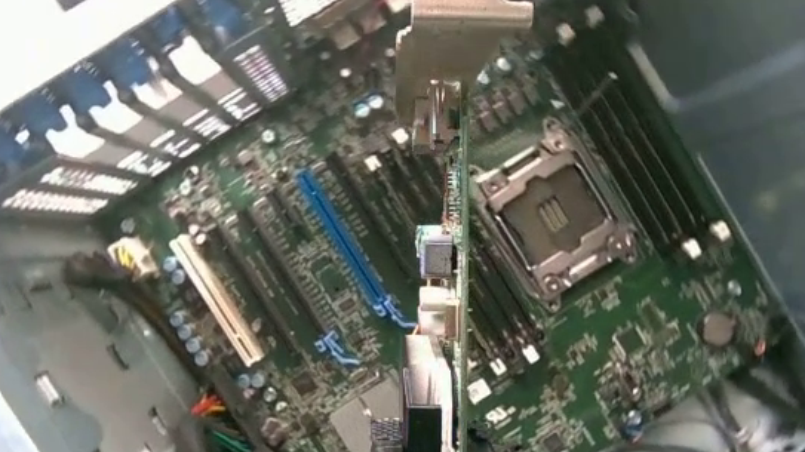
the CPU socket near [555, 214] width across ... 7.7 cm.
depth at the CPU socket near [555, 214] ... 35.5 cm.
